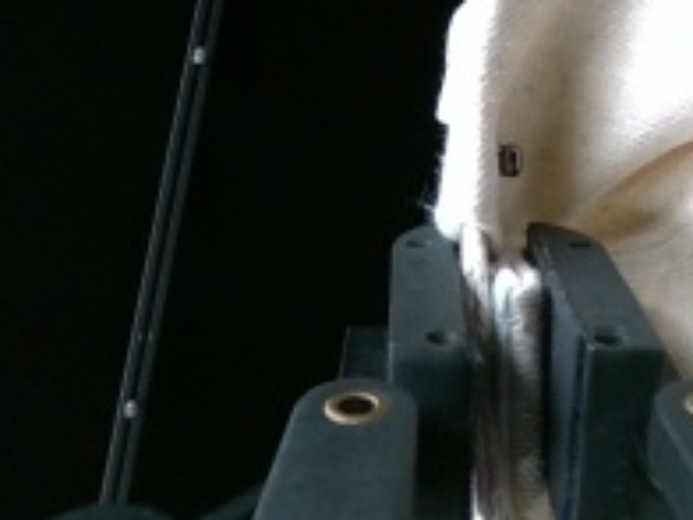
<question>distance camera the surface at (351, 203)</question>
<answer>Maybe 128.9 centimeters.</answer>
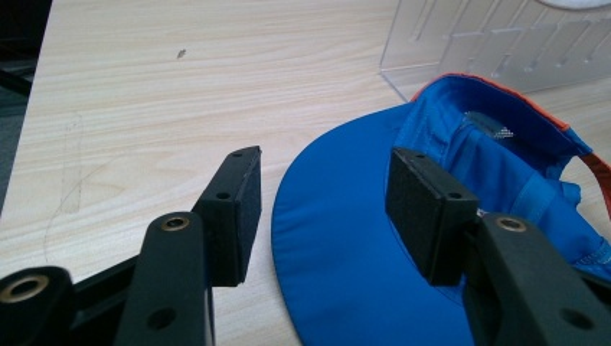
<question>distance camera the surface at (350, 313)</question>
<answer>Maybe 15.0 centimeters.</answer>
